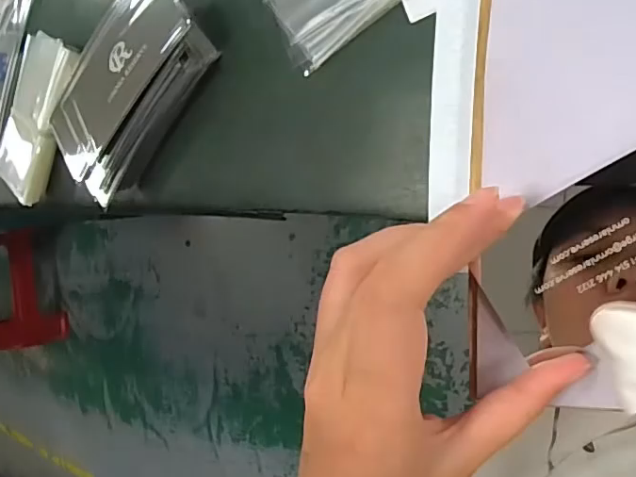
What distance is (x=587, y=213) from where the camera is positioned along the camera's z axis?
396 millimetres

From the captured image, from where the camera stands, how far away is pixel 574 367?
18.5 centimetres

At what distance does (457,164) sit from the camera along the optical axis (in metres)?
0.227

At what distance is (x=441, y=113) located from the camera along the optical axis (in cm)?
22.9

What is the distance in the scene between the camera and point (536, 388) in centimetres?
18.5

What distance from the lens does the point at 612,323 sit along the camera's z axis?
177 millimetres
